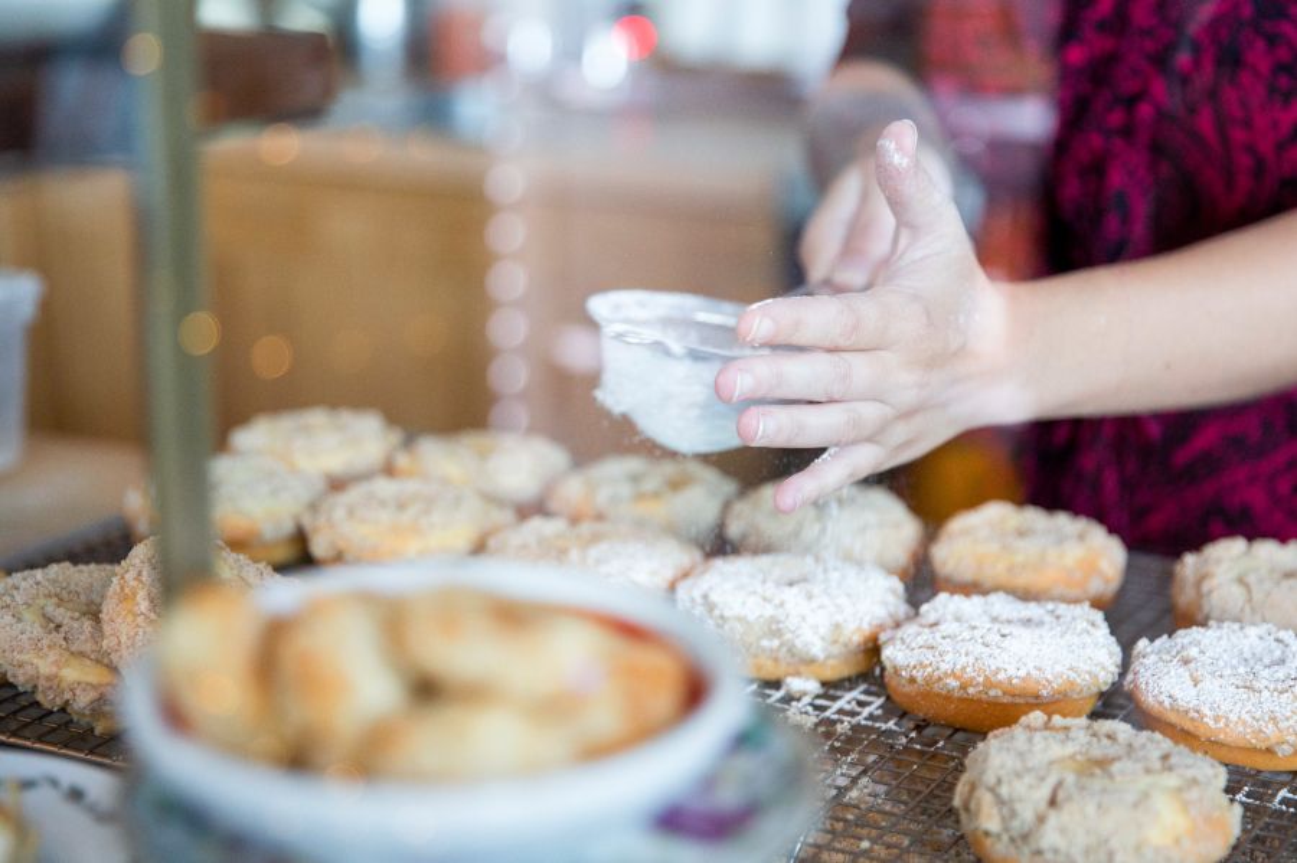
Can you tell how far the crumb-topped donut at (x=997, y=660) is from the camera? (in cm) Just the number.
82.3

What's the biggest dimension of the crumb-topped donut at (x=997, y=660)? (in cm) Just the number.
8.8

